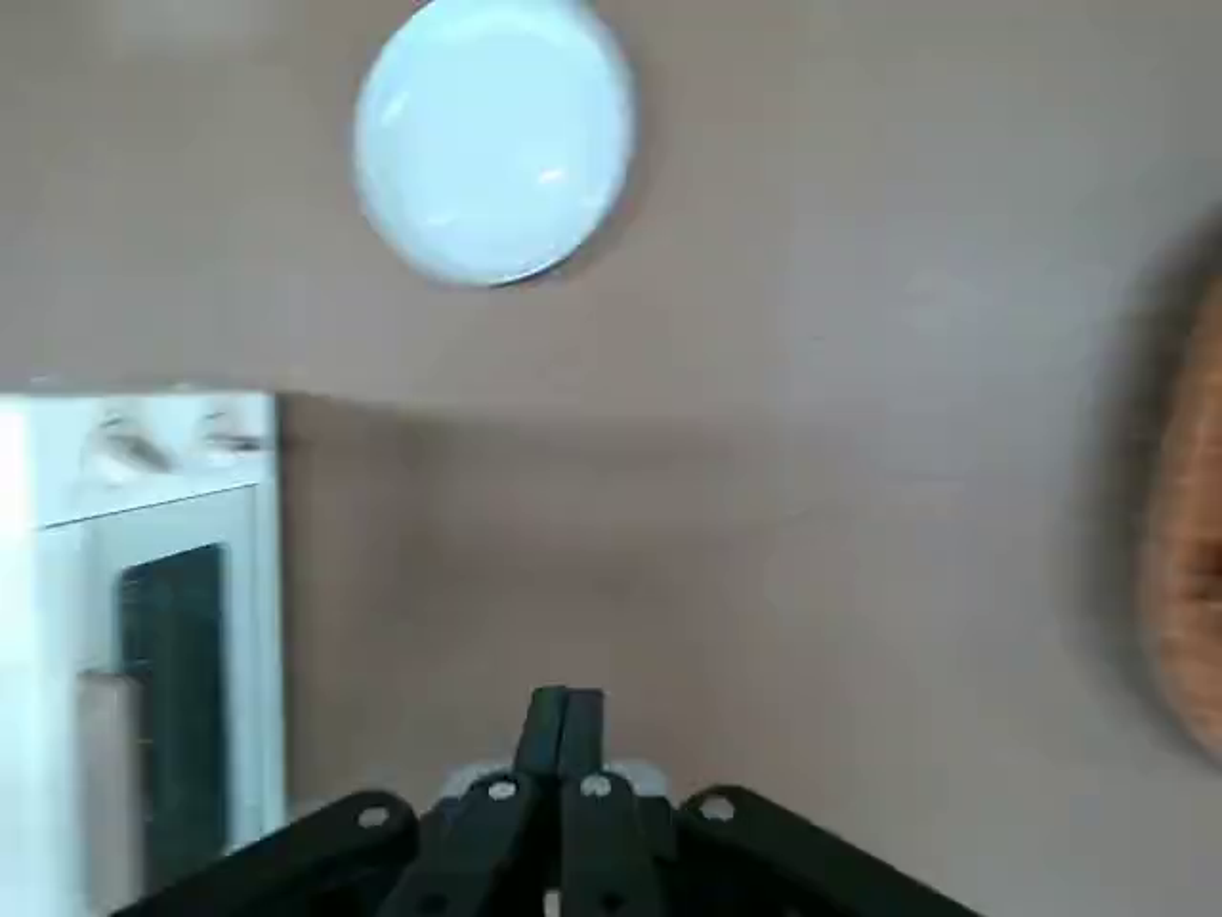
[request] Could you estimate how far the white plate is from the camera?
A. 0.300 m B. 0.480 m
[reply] B
